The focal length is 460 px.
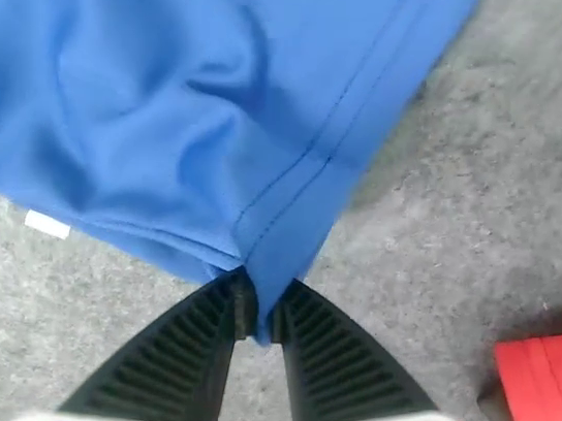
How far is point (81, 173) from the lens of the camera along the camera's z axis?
152 mm

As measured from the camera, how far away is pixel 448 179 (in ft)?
0.533

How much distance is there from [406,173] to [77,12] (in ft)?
0.377

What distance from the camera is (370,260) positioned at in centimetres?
17.6

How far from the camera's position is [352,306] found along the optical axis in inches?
7.25

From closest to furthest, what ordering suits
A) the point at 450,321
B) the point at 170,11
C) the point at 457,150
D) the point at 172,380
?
the point at 172,380 < the point at 170,11 < the point at 457,150 < the point at 450,321

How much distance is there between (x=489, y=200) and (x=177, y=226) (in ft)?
0.359

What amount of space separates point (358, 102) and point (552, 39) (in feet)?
0.212

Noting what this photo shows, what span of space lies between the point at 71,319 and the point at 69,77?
9.8cm

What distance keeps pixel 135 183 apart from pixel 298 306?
70 millimetres

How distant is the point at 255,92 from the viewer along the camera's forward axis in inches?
5.63

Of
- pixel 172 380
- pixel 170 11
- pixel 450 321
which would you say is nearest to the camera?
pixel 172 380

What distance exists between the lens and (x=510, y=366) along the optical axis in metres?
0.173

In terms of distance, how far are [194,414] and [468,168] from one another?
0.122 m

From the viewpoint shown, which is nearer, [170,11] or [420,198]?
[170,11]

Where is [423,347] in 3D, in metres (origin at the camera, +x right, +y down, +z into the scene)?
(0.058, 0.056, 0.191)

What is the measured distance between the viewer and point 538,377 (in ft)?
0.549

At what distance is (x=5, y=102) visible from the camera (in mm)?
148

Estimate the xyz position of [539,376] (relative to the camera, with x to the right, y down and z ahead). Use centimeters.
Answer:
(9.4, 6.0, 16.7)

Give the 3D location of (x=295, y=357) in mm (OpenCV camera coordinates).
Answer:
(3, 31, 99)

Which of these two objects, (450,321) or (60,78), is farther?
(450,321)

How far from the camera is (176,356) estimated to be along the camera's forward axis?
9.5 cm

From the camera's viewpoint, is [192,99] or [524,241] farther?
[524,241]
